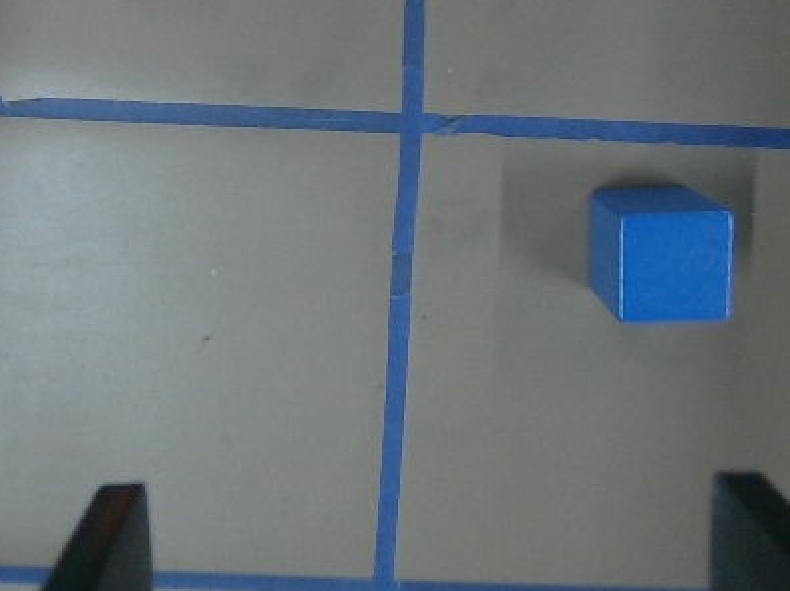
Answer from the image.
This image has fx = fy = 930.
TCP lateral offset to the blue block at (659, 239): right: 11.5cm
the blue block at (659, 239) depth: 39.1cm
